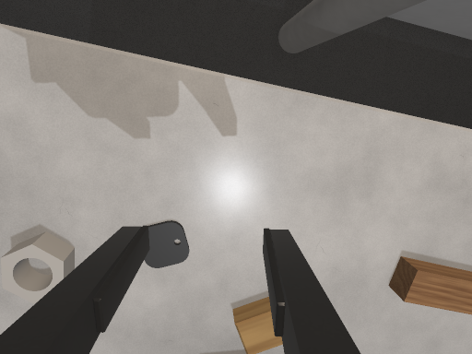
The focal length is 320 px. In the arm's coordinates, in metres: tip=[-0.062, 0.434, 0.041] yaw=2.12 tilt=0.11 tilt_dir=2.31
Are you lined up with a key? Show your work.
Key: pixel (166, 244)
Where the gripper would land: (204, 175)
Error right in the picture ≈ -0.022 m
Error up in the picture ≈ -0.043 m
Picture right, in the arm's axes = (cos(yaw), sin(yaw)) = (cos(2.12), sin(2.12)) = (-0.522, 0.853)
Picture up, in the arm's axes = (-sin(yaw), cos(yaw)) = (-0.853, -0.522)
Move = error right × picture right + error up × picture up = -0.022 × (-0.522, 0.853) + (-0.043) × (-0.853, -0.522) = (0.048, 0.004) m
Goal = tip + move = (-0.062, 0.434) + (0.048, 0.004) = (-0.014, 0.438) m
Distance to move = √(0.048² + 0.004²) = 0.048 m
Lined up (within 0.02 m)? 0.048 ≥ 0.02, so no
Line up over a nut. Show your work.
Nut: pixel (27, 276)
Where the gripper would land: (204, 175)
Error right in the picture ≈ -0.102 m
Error up in the picture ≈ -0.058 m
Picture right, in the arm's axes = (cos(yaw), sin(yaw)) = (cos(2.12), sin(2.12)) = (-0.522, 0.853)
Picture up, in the arm's axes = (-sin(yaw), cos(yaw)) = (-0.853, -0.522)
Move = error right × picture right + error up × picture up = -0.102 × (-0.522, 0.853) + (-0.058) × (-0.853, -0.522) = (0.103, -0.057) m
Goal = tip + move = (-0.062, 0.434) + (0.103, -0.057) = (0.041, 0.377) m
Distance to move = √(0.103² + (-0.057)²) = 0.118 m
Lined up already (within 0.02 m)? 0.118 ≥ 0.02, so no
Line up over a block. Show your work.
Block: pixel (256, 326)
Where the gripper would land: (204, 175)
Error right in the picture ≈ 0.033 m
Error up in the picture ≈ -0.094 m
Picture right, in the arm's axes = (cos(yaw), sin(yaw)) = (cos(2.12), sin(2.12)) = (-0.522, 0.853)
Picture up, in the arm's axes = (-sin(yaw), cos(yaw)) = (-0.853, -0.522)
Move = error right × picture right + error up × picture up = 0.033 × (-0.522, 0.853) + (-0.094) × (-0.853, -0.522) = (0.063, 0.077) m
Goal = tip + move = (-0.062, 0.434) + (0.063, 0.077) = (0.001, 0.511) m
Distance to move = √(0.063² + 0.077²) = 0.099 m
Lined up already (within 0.02 m)? 0.099 ≥ 0.02, so no
